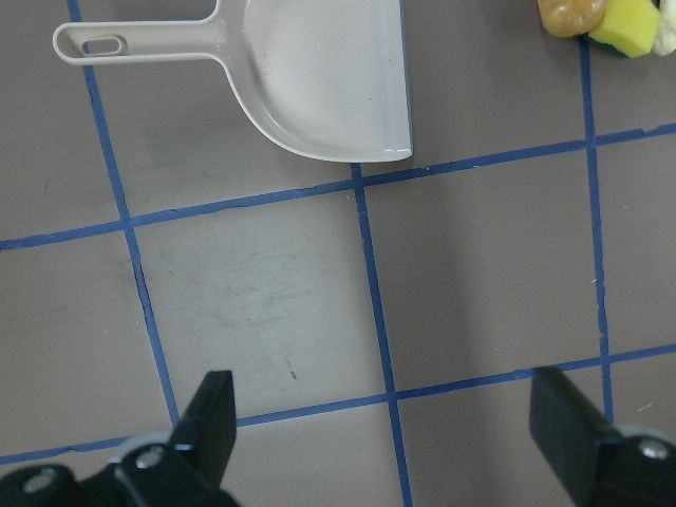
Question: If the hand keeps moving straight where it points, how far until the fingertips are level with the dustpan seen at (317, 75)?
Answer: Still 35.0 centimeters.

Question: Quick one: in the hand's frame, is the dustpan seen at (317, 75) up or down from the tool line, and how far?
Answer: Move the gripper 14.0 centimeters up.

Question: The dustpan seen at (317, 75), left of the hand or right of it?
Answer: Left, no doubt.

